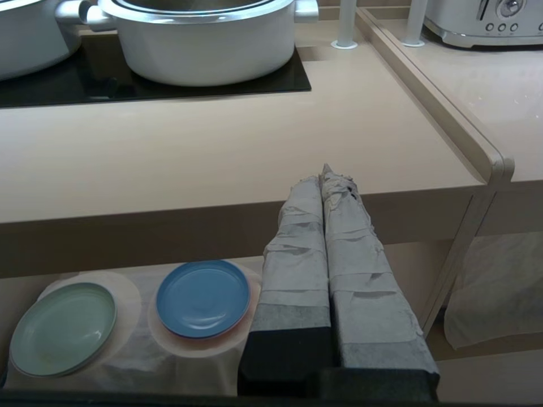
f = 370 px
> Which is nearest the camera out of the spot at [393, 169] and the spot at [168, 382]?
spot at [393, 169]
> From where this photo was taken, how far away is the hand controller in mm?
Not found.
> So how far away from us is the blue plate in this picture in mm?
772
> Is the mint green plate more than 1600 millimeters from where the picture was taken? Reply YES or NO.
NO.
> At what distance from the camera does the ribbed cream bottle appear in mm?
No ribbed cream bottle visible.
> For the log: distance between the spot at [7, 295] and the spot at [235, 151] in mm?
603
